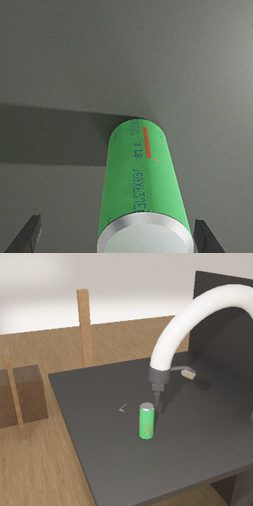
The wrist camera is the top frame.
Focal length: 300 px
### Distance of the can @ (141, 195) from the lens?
0.169m

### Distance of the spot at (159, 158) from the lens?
0.213m

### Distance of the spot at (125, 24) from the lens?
0.243m

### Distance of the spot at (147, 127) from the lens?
0.256m

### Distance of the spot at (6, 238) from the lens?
0.334m

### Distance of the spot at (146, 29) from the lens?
0.244m

